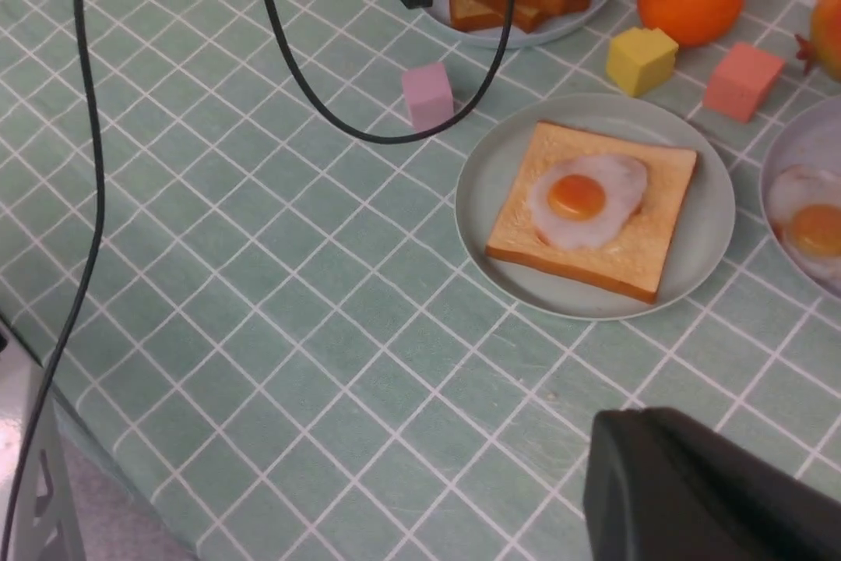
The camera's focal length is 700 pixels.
The toast slice at pixel (621, 267) is approximately 113 mm in width.
The distance between the lens and the toast slice at pixel (621, 267) is 470 mm.
